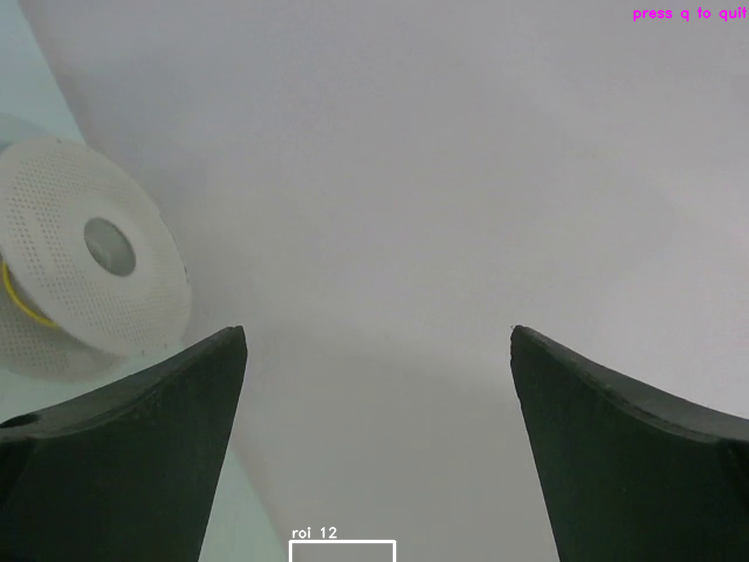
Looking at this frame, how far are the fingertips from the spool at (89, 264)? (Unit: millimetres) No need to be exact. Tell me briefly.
I estimate 309 millimeters.
